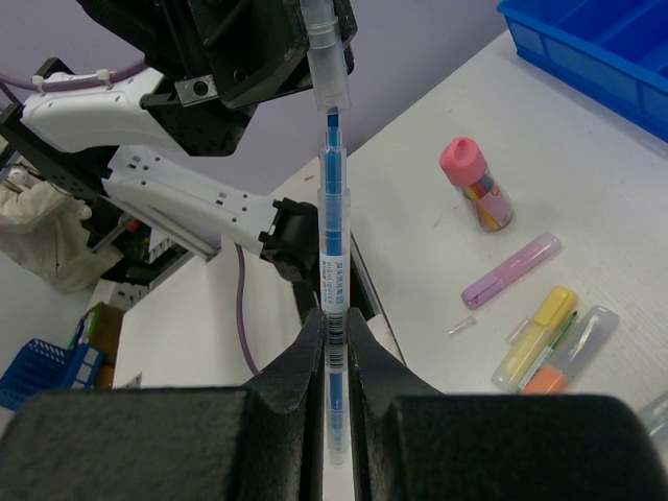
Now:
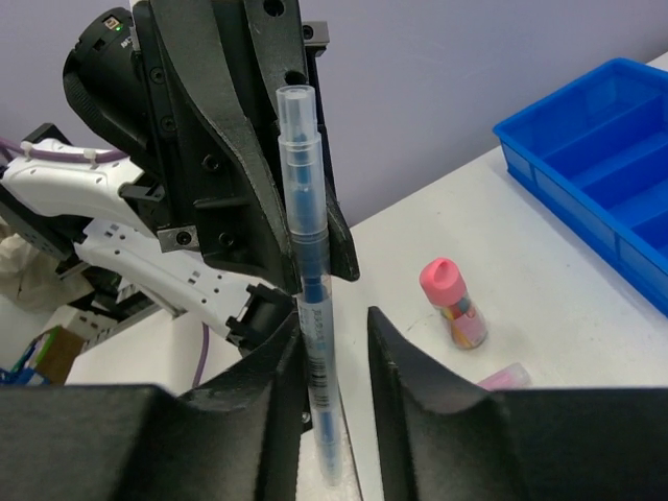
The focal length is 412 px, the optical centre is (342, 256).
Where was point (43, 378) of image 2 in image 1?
[97, 351]
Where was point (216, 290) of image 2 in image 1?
[244, 209]
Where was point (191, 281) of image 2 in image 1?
[219, 202]
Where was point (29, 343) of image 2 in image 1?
[78, 323]
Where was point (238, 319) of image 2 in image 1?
[269, 234]
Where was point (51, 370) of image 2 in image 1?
[103, 342]
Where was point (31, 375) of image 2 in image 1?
[87, 349]
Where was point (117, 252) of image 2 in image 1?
[143, 182]
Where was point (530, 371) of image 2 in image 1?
[561, 237]
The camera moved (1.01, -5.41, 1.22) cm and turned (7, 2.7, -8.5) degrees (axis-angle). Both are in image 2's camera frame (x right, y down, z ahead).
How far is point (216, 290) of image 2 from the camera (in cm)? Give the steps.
Match in image 1: (244, 209)
Lens distortion: small
Without the rotation = (244, 209) rotated by (-7, -2.7, 8.5) degrees = (229, 244)
Shift in y = 244 - 290 = -46 px
Pixels from centre = 244 - 256 = -12 px
Depth = (focal length × move down - pixels from centre × move ahead) / shift = (412 × (-5.41) - (-12) × 1.22) / (-46) = (-2228.92 - (-14.64)) / (-46) = -2214.28 / (-46) = 48.1 cm
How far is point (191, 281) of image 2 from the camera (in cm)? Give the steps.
Match in image 1: (219, 202)
Lens distortion: small
Without the rotation = (219, 202) rotated by (-7, -2.7, 8.5) degrees = (205, 233)
Shift in y = 233 - 281 = -48 px
Pixels from centre = 233 - 256 = -23 px
Depth = (focal length × move down - pixels from centre × move ahead) / shift = (412 × (-5.41) - (-23) × 1.22) / (-48) = (-2228.92 - (-28.06)) / (-48) = -2200.86 / (-48) = 45.9 cm
